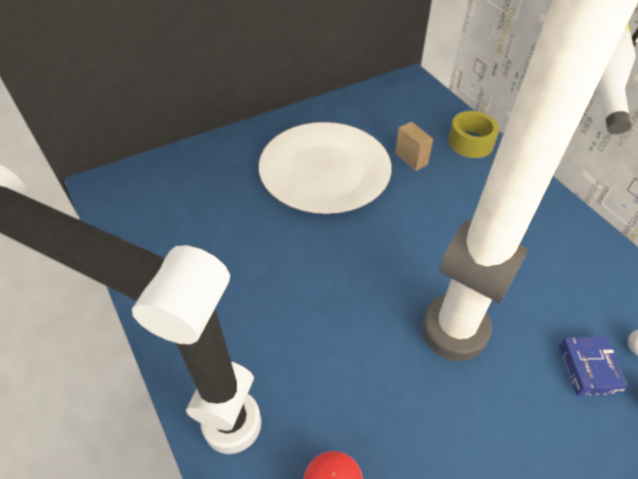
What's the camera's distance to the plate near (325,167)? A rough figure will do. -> 1.05 metres from the camera.
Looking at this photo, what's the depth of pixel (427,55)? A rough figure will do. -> It's about 2.75 metres away.
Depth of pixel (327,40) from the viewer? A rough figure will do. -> I'd estimate 1.12 metres.
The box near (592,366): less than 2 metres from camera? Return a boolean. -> True
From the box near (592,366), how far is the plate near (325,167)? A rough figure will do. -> 0.61 metres
